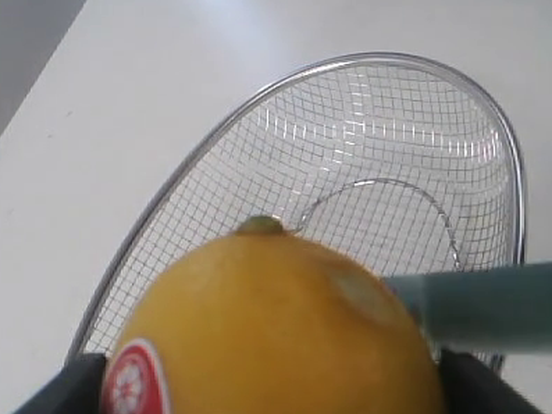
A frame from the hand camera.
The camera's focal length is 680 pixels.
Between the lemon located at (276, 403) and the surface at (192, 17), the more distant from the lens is the surface at (192, 17).
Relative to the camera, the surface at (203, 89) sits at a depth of 528 mm.
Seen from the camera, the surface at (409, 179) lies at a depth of 388 mm.
